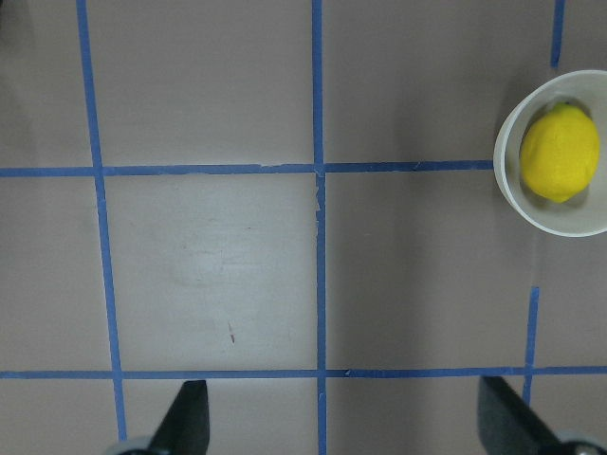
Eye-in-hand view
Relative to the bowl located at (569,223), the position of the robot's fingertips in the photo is lower.
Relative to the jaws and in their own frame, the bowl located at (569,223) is 9.7 inches to the right, 1.3 inches up and 11.2 inches forward.
